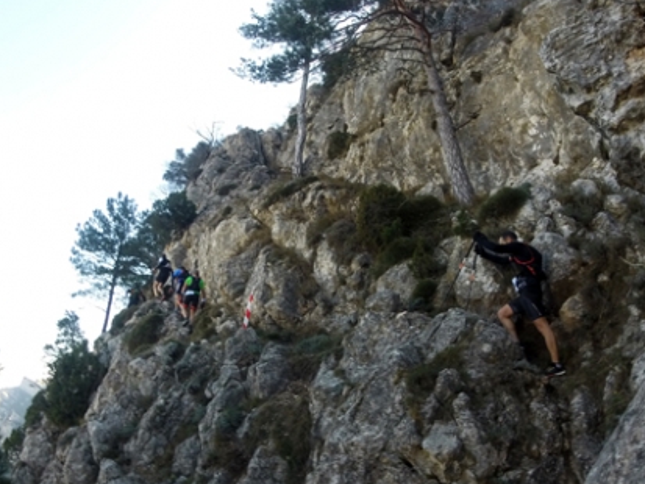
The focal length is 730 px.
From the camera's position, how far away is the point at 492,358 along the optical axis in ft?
36.0

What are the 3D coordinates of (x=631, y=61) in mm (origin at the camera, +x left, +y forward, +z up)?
(-5862, 13839, 3411)

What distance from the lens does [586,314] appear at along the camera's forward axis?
1145 cm

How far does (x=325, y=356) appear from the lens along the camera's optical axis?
15131 mm

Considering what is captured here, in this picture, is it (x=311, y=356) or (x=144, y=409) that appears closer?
(x=311, y=356)

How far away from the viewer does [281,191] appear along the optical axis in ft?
76.0

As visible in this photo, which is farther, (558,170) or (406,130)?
(406,130)

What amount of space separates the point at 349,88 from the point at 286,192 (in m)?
5.19

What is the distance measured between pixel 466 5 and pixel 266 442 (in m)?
14.6

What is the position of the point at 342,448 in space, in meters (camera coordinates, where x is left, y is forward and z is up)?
(-0.32, 11.20, -3.23)

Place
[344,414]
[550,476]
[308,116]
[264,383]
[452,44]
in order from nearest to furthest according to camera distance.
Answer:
[550,476]
[344,414]
[264,383]
[452,44]
[308,116]

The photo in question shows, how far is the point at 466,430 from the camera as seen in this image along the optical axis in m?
10.1

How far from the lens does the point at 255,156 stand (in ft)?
110

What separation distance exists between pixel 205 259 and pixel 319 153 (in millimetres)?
5721

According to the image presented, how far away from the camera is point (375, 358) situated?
44.1ft

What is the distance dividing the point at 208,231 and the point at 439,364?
53.8 ft

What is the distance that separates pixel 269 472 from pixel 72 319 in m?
25.5

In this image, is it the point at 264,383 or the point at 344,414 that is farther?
the point at 264,383

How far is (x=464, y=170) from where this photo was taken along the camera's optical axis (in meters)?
18.2

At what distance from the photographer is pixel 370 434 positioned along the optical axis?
1095cm

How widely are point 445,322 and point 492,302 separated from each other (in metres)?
1.59

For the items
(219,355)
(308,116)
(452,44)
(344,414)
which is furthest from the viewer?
(308,116)

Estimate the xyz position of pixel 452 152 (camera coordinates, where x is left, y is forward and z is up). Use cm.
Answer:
(-325, 1831, 224)
